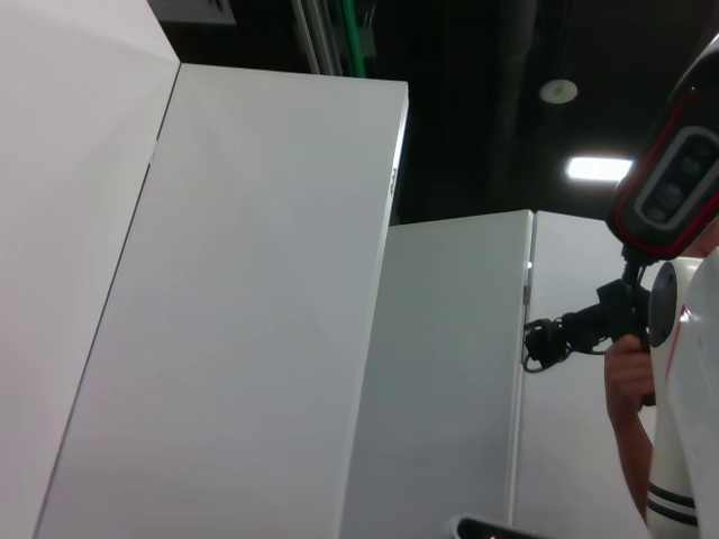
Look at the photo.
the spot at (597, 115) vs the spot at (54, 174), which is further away The spot at (597, 115), by depth.
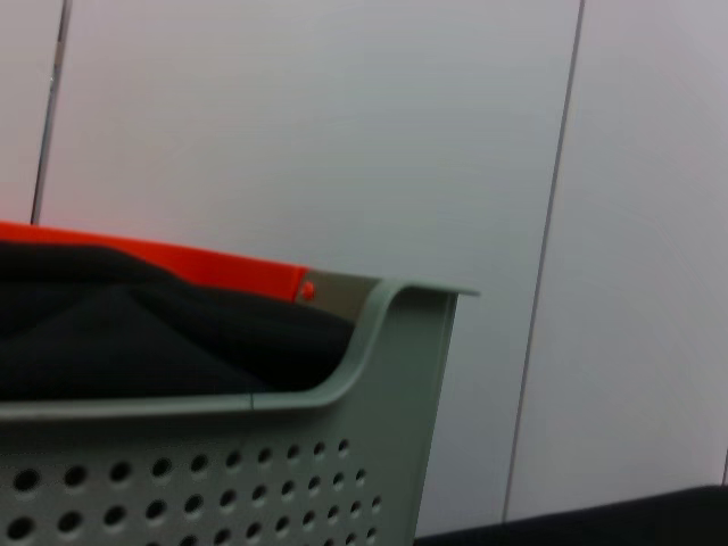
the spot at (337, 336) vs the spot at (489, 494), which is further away The spot at (489, 494), by depth.
